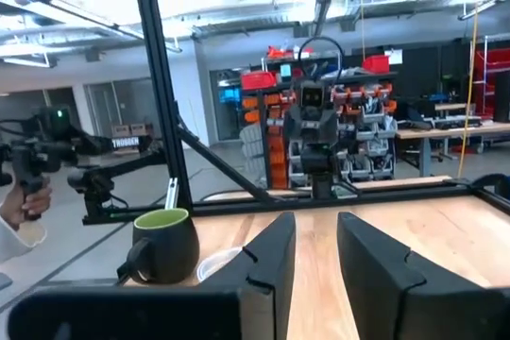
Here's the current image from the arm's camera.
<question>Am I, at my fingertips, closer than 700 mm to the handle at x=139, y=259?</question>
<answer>yes</answer>
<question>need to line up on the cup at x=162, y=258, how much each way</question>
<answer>left by 195 mm, down by 227 mm</answer>
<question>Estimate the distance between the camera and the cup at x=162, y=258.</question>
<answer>about 456 mm</answer>
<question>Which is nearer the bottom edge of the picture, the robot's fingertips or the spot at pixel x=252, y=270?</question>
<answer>the spot at pixel x=252, y=270</answer>
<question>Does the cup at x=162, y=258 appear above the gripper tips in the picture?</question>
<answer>no</answer>
